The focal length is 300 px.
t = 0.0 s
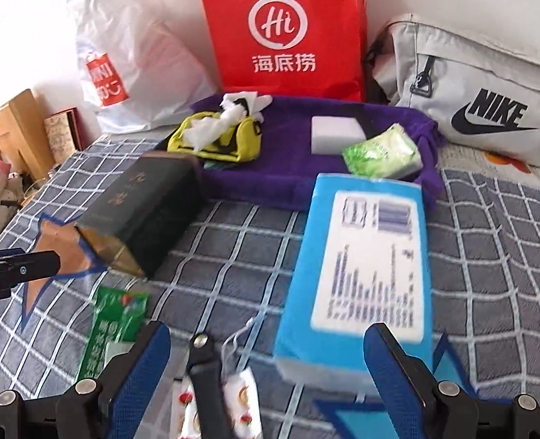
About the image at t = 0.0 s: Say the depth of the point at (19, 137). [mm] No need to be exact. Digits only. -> 698
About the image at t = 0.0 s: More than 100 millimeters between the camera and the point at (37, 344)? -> Yes.
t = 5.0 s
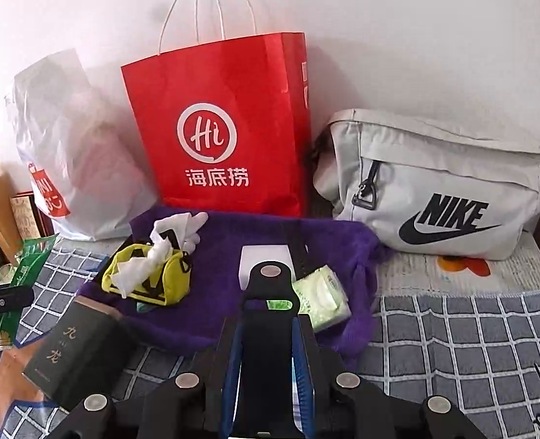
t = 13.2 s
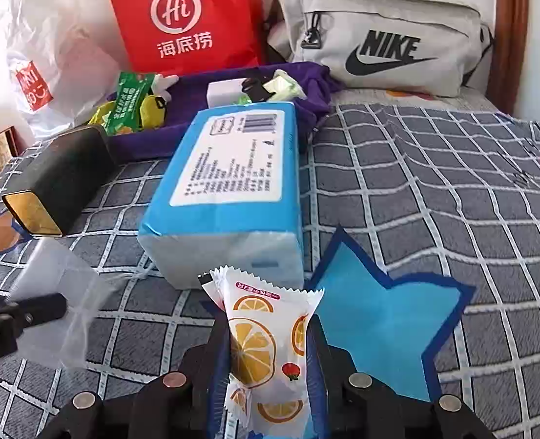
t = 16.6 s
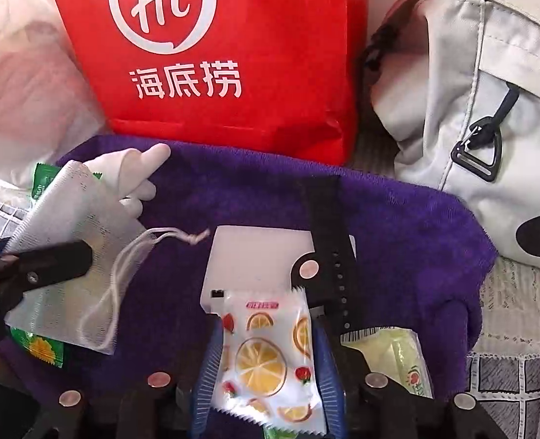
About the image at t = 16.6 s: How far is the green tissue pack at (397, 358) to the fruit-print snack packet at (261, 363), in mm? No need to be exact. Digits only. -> 54
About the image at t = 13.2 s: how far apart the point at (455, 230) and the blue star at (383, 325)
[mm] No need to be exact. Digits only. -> 96
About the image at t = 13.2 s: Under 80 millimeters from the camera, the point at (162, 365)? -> No.
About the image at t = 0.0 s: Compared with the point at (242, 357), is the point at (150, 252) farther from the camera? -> Yes.
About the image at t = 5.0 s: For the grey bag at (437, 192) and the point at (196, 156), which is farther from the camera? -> point at (196, 156)
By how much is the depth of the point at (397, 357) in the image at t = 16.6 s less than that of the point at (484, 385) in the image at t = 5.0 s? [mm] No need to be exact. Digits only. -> 111
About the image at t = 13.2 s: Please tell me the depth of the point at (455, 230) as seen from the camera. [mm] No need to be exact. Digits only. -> 190
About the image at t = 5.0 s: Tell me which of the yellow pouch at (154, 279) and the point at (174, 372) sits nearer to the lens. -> point at (174, 372)
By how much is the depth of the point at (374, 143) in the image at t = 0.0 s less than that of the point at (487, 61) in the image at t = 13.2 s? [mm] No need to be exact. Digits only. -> 155
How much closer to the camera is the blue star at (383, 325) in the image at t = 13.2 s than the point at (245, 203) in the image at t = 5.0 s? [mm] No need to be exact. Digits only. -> 274
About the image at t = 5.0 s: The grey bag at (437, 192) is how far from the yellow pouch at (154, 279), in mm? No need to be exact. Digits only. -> 353
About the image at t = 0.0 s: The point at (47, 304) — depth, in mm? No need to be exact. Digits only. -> 245
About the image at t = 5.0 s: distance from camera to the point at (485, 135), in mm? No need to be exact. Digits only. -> 307
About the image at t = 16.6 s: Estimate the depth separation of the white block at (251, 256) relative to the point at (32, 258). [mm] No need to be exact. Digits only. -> 62
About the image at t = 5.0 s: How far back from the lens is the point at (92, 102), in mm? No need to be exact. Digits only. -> 373
